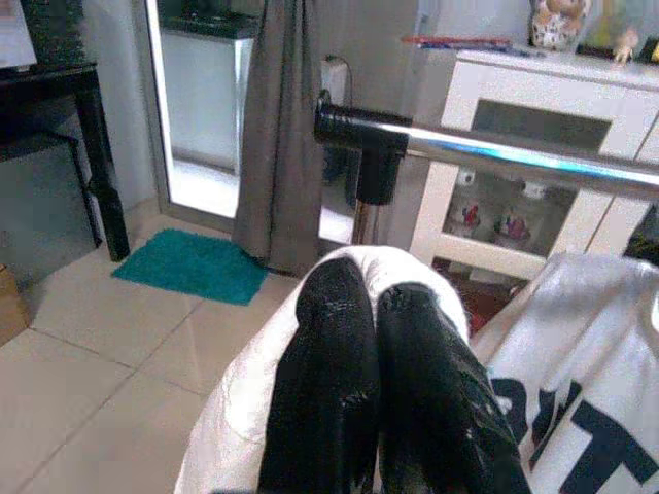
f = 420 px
distance the spot at 436,23 to the rail at 495,150 ... 113 cm.
the rail at 495,150 camera distance ... 24 cm.
the spot at 282,15 z-depth ... 112 cm.
the spot at 282,15 ↔ the spot at 407,366 distance ... 124 cm.
